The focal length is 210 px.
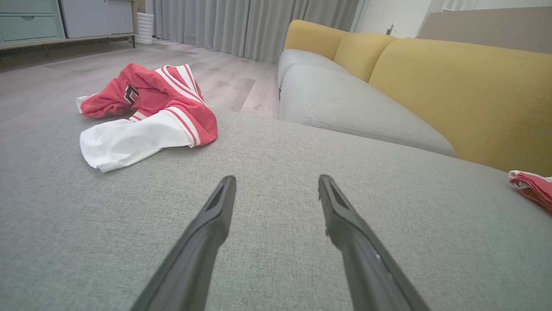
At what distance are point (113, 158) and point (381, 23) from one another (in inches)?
109.16

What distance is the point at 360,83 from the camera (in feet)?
4.06

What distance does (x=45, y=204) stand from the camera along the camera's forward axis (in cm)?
17.3

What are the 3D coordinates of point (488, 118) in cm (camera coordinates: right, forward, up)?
(67.8, 64.0, 15.0)

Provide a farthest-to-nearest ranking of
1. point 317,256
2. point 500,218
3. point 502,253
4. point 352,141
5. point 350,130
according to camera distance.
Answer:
point 350,130
point 352,141
point 500,218
point 502,253
point 317,256

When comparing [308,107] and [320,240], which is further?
[308,107]

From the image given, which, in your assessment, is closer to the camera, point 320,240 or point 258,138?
point 320,240

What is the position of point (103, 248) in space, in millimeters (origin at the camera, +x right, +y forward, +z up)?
(-133, 157, -64)

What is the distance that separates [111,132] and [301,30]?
2.74m

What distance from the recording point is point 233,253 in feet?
0.57

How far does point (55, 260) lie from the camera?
0.14 metres

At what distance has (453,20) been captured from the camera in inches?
48.20

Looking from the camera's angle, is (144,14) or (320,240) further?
(144,14)

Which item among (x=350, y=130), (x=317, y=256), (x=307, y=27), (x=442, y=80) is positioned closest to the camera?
(x=317, y=256)

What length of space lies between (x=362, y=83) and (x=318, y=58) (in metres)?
0.86

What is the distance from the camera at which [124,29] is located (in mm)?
2120

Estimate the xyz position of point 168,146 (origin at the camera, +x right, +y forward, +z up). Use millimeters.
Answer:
(-131, 255, 23)

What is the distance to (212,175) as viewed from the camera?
24.0cm

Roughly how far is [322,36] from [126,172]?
9.161 feet

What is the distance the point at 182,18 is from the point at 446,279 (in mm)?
4083

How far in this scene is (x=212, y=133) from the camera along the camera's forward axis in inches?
11.93

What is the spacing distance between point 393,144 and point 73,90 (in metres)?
1.67

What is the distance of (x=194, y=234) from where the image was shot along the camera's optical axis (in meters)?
0.07
